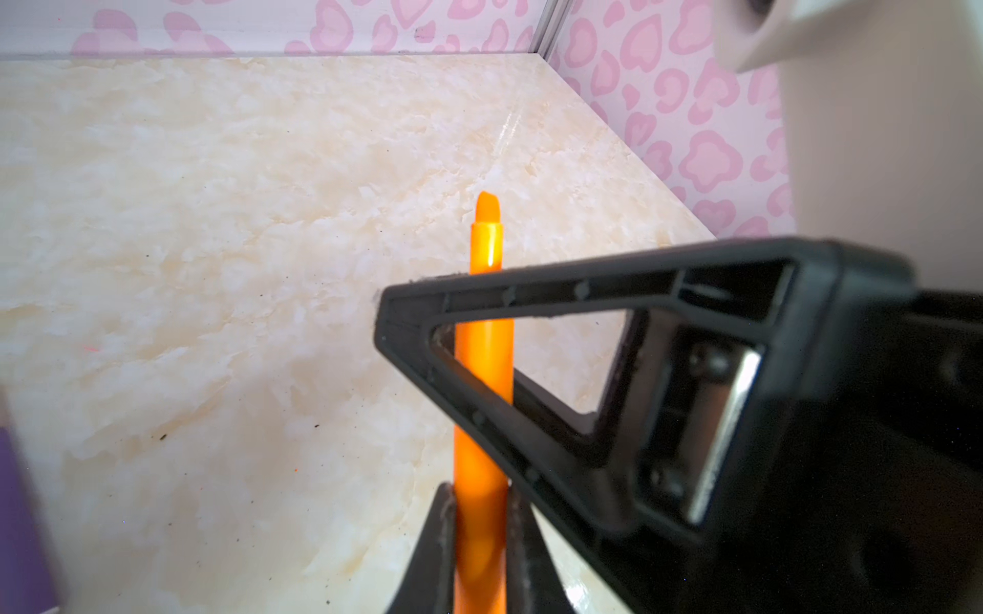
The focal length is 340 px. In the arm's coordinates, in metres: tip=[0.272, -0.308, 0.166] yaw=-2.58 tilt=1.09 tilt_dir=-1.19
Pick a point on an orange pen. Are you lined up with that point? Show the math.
Orange pen: at (483, 340)
Spot straight below the gripper: (475, 505)
Offset right in the image ≈ -0.007 m (as if seen from straight overhead; perspective puts the point's pixel right of the landing spot)
Offset up in the image ≈ 0.032 m
Image right, in the arm's axes = (cos(yaw), sin(yaw)) = (cos(-2.58), sin(-2.58)) = (-0.846, -0.533)
Image up, in the arm's axes = (-sin(yaw), cos(yaw)) = (0.533, -0.846)
Move = offset right × image right + offset up × image up = -0.007 × (-0.846, -0.533) + 0.032 × (0.533, -0.846) = (0.023, -0.023) m
Target = tip + move = (0.272, -0.308) + (0.023, -0.023) = (0.295, -0.331) m
Distance to move = √(0.023² + (-0.023)²) = 0.033 m
Lined up (within 0.02 m)? 0.033 ≥ 0.02, so no
